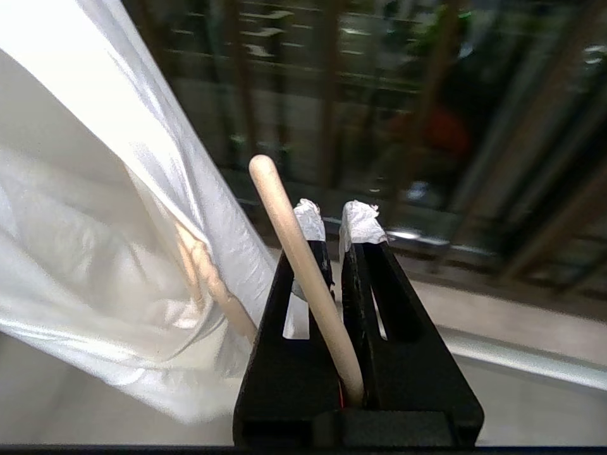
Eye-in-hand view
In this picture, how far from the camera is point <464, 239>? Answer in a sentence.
The camera sees point <464, 239> at a depth of 32.2 inches.
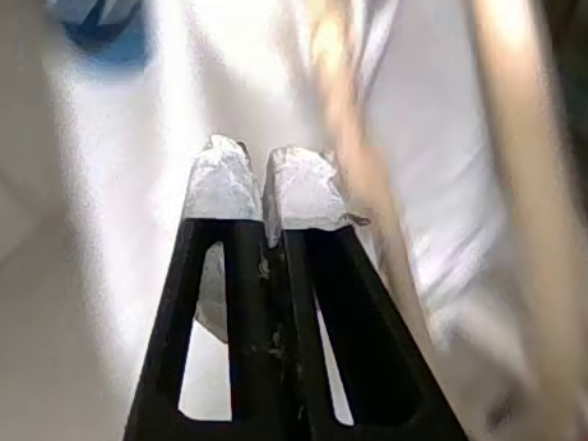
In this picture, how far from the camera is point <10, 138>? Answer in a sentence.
The camera sees point <10, 138> at a depth of 52.5 inches.
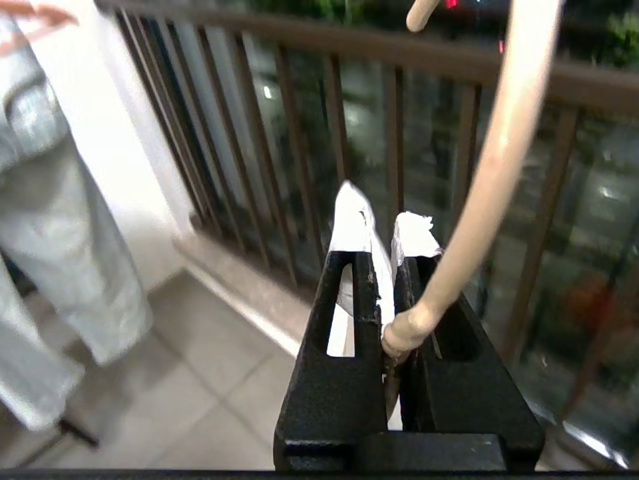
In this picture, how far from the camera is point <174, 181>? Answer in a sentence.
The camera sees point <174, 181> at a depth of 59.1 inches.
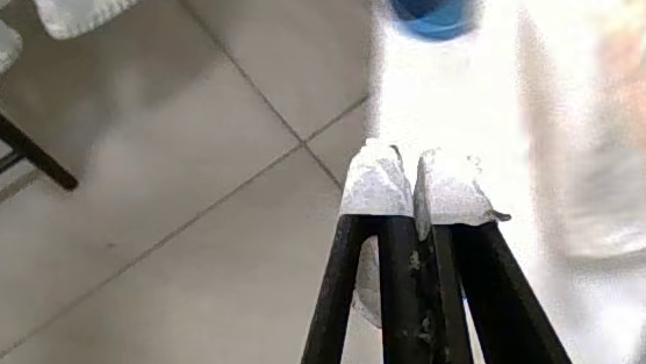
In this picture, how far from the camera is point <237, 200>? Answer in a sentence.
The camera sees point <237, 200> at a depth of 50.9 inches.
